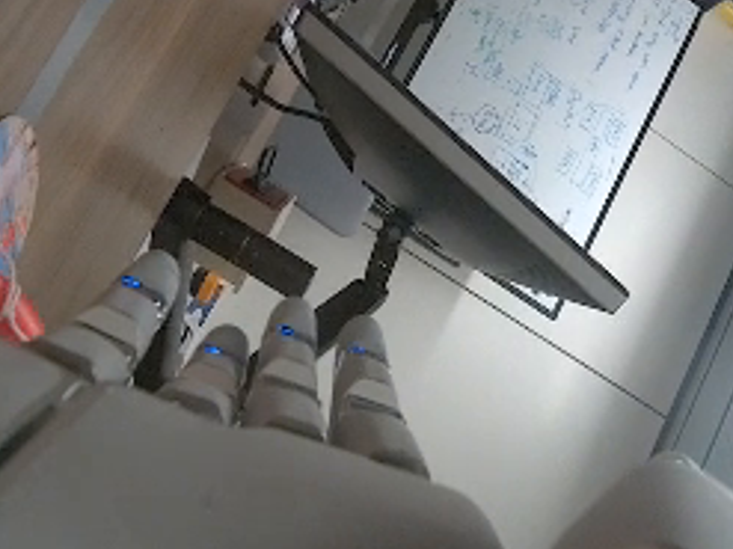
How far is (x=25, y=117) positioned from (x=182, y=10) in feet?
0.368

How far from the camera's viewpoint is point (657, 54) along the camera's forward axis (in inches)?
83.80

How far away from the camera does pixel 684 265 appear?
7.917 ft

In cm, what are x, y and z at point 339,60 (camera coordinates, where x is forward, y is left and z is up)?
(55.9, 2.0, 16.7)

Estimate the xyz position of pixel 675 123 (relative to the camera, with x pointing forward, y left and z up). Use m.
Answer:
(2.416, -1.191, 0.536)

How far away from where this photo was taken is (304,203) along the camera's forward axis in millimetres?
1649

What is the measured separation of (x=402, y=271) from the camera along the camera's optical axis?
2296mm

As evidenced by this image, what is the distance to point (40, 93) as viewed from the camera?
0.259 metres

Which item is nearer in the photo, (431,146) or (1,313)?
(1,313)

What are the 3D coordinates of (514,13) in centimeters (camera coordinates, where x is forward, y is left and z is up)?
(206.8, -48.5, 77.5)

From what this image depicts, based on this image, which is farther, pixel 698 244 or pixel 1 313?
pixel 698 244

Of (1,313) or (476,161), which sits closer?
(1,313)

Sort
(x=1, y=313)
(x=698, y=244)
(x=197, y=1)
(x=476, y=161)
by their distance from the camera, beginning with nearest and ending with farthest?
(x=1, y=313)
(x=197, y=1)
(x=476, y=161)
(x=698, y=244)

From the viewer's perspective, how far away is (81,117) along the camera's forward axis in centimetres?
30.0

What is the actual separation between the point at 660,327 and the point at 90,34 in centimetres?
247.1

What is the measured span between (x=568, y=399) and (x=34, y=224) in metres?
2.273

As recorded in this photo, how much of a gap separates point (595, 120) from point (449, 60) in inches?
20.39

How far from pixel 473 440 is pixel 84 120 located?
2163 mm

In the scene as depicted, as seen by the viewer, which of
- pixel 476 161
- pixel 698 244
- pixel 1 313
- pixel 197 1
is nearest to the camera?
pixel 1 313

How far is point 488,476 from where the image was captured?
91.30 inches

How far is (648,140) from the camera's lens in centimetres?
240.8

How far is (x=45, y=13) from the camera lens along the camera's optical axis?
235mm

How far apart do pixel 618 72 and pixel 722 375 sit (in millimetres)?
1051
